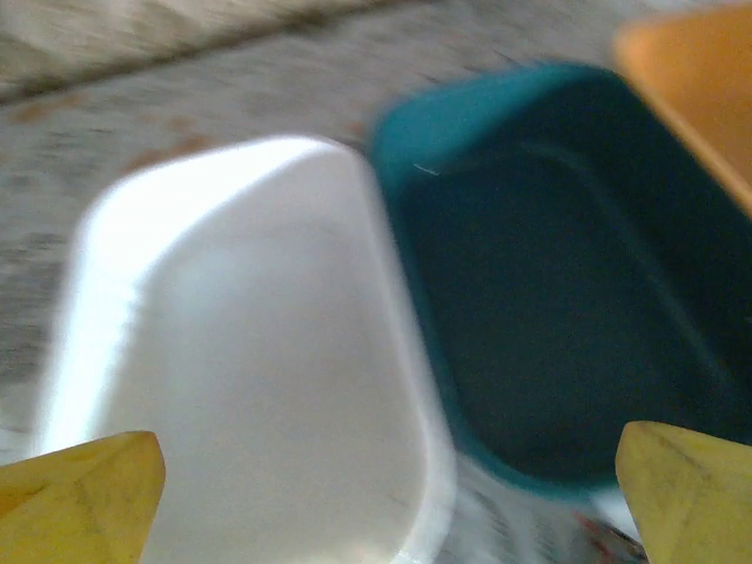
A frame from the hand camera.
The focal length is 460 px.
- For alignment with the orange-yellow plastic tub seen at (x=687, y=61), would you move the gripper left or right?
- right
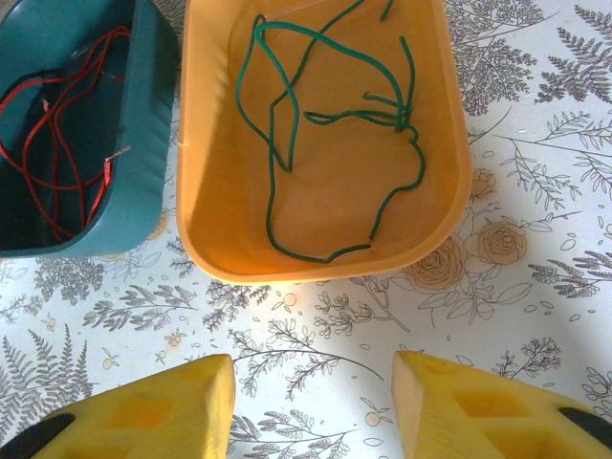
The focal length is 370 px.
- For alignment with the glossy teal tub seen at (x=48, y=35), would you move the gripper left or right?
- left
